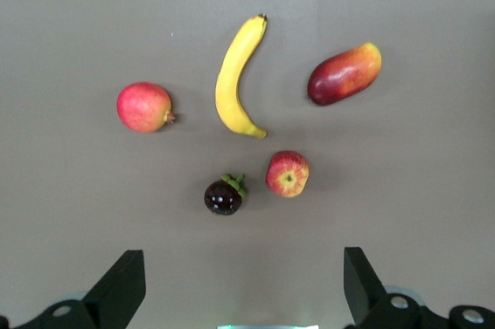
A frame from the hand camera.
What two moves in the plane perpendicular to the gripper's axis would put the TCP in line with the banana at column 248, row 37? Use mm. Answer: 18 to the left / 165 up
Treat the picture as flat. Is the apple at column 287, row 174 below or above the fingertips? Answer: above
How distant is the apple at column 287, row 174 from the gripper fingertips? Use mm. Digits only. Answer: 347
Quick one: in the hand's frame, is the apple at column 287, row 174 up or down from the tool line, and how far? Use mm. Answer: 38 down
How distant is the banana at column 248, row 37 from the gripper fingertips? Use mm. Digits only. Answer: 381
